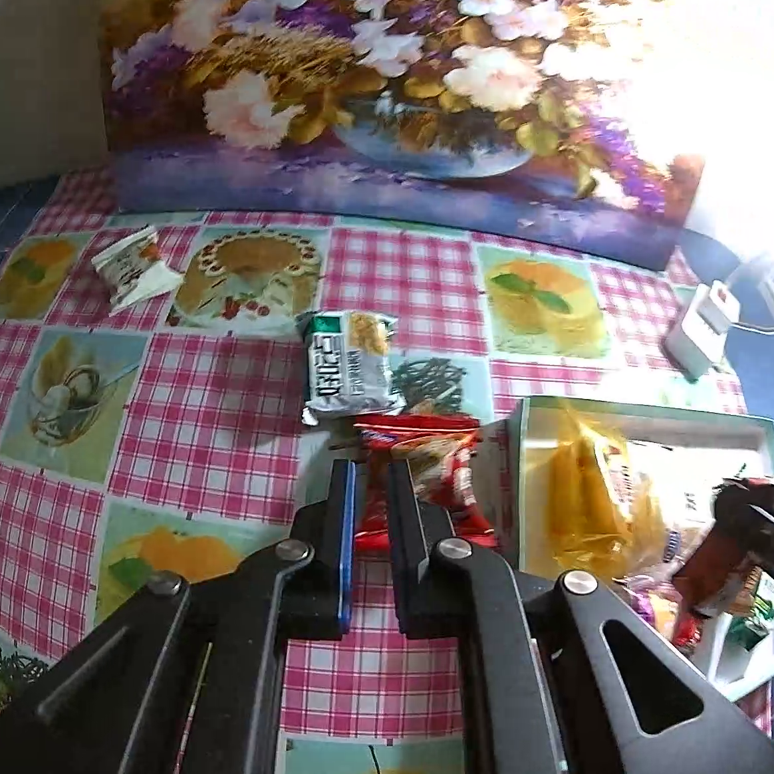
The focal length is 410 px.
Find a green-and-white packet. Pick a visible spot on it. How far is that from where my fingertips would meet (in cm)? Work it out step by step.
Where the fingertips would meet: at (363, 471), depth ≈ 13.1 cm
Green-and-white packet: at (347, 369), depth ≈ 24.1 cm
Ahead = object depth - fingertip depth = 24.1 - 13.1 = 11.0 cm
Right of the fingertips ≈ -1.0 cm
Down from the fingertips ≈ -3.2 cm
Straight-line distance = sqrt(ahead^2 + right^2 + down^2) = sqrt(11.0^2 + (-1.0)^2 + (-3.2)^2) = 11.5 cm
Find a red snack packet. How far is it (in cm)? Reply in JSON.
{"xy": [433, 461], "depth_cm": 19.7}
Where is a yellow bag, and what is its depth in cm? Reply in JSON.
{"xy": [585, 494], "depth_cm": 19.1}
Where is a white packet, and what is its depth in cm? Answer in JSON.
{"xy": [134, 264], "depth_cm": 28.6}
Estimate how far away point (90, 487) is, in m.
0.21
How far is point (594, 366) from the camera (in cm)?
28.5
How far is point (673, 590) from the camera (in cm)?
16.1
